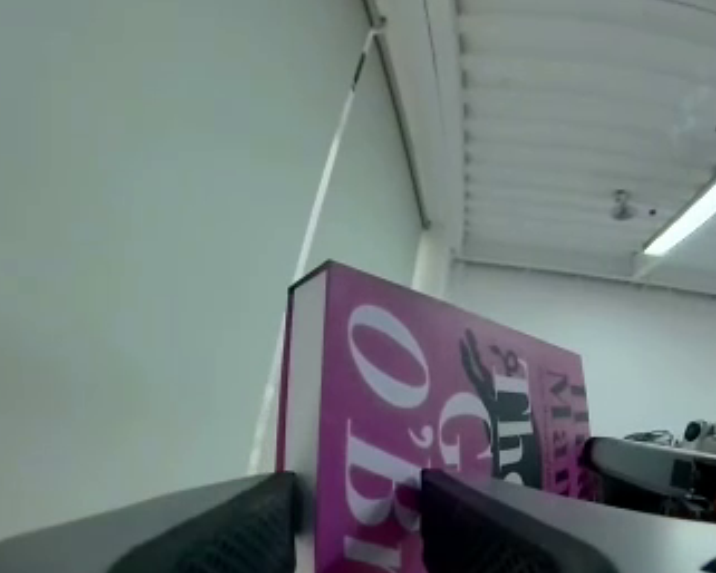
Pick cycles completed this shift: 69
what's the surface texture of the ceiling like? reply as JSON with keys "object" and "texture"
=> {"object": "ceiling", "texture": "ridged"}
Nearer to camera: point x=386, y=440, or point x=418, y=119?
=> Point x=386, y=440 is closer.
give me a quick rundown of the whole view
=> A gripper with two dark textured fingers is around a thick purple book with large white lettering on its cover. Behind it are pale walls, a white ceiling with a lit strip light, and some equipment at the right edge.
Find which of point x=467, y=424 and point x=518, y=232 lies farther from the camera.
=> Point x=518, y=232 lies farther out.
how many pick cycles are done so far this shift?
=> 69 pick cycles have been completed this shift.
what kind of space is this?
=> Indoor room with white walls
